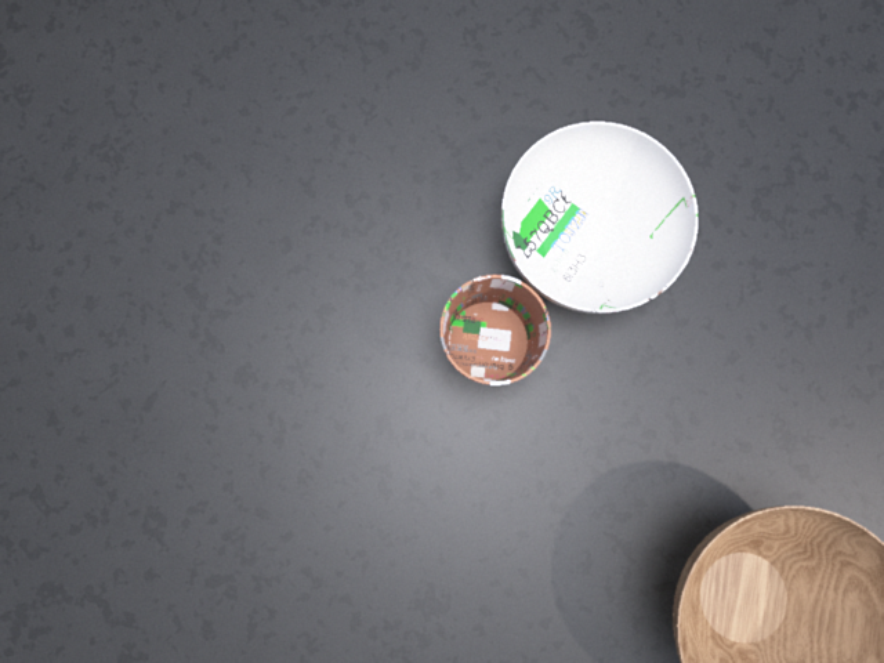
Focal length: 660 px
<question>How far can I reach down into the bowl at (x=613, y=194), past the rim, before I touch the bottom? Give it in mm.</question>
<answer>54</answer>
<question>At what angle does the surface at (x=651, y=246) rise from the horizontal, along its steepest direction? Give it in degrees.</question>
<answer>47</answer>
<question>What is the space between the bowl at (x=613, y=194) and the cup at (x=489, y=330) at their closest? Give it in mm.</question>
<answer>8</answer>
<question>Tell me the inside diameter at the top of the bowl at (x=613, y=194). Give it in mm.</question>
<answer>119</answer>
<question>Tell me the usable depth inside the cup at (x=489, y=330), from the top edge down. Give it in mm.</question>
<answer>66</answer>
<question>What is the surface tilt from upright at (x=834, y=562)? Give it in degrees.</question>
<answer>32</answer>
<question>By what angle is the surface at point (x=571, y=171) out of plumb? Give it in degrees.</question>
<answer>44</answer>
